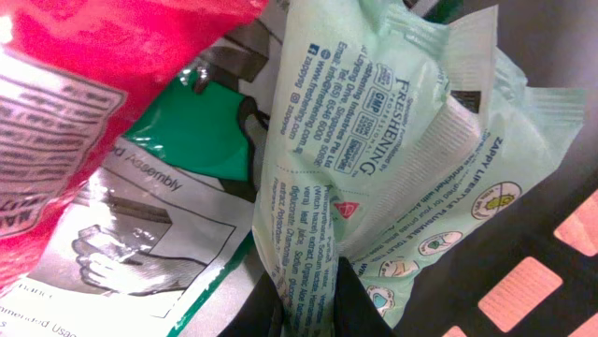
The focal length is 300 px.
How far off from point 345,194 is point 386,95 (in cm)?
2.7

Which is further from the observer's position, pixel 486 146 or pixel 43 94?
pixel 486 146

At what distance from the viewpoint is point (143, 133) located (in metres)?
0.068

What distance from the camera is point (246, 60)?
68mm

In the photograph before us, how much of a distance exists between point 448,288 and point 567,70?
0.084 m

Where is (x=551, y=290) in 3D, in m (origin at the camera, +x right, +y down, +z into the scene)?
(0.081, 0.039, 0.097)

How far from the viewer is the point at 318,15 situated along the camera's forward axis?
2.52 inches

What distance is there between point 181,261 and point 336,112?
0.198 feet

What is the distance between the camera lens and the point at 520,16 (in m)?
0.087

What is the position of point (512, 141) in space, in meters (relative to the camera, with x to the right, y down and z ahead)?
(0.059, -0.008, 0.084)

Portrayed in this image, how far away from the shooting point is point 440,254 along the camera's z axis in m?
0.103

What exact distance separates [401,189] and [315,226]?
0.094ft

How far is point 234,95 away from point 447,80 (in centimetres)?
5.5

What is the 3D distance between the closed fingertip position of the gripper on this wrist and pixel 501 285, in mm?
74

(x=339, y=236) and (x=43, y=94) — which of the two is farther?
(x=339, y=236)

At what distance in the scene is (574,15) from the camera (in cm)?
9.0

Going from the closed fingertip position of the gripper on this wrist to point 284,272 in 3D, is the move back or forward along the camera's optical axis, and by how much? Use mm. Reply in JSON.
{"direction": "back", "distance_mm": 20}

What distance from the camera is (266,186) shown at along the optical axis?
77mm

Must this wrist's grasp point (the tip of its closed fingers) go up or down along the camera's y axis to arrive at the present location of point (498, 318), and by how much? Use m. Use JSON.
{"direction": "down", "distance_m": 0.018}

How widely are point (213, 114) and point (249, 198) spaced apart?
0.026 metres

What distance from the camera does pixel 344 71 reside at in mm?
69

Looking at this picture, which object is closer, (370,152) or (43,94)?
(43,94)

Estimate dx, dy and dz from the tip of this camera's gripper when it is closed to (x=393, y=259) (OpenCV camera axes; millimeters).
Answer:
(32, -4, 5)

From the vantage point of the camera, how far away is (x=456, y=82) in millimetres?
81

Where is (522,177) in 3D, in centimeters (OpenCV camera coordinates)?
(6.5, 0.2, 8.9)
